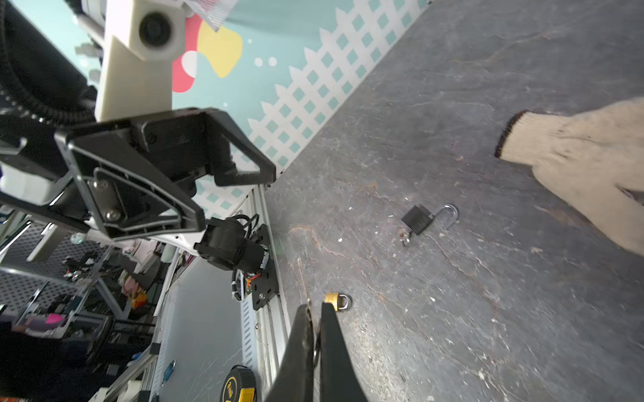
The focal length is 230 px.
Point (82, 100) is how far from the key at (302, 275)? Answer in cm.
36.5 cm.
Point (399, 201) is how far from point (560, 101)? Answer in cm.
22.1 cm.
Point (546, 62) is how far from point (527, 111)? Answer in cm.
8.8 cm.
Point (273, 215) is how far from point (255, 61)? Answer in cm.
38.4 cm.
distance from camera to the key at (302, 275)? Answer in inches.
16.8 in.
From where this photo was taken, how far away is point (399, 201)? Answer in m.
0.361 m.
